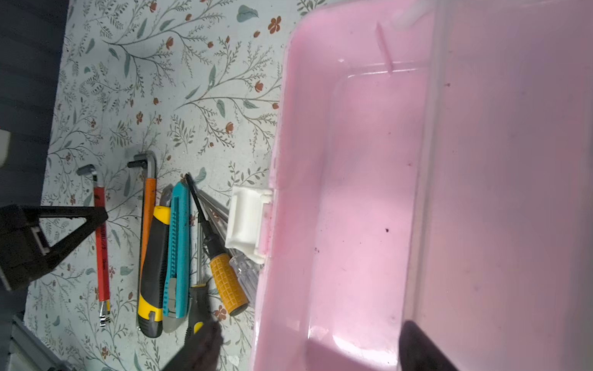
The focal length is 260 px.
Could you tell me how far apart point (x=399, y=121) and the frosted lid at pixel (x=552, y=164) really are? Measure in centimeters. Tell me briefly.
Approximately 9.6 centimetres.
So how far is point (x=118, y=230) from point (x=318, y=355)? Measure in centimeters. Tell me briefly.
I get 33.0 centimetres.
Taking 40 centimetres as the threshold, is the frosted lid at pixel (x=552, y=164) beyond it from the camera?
No
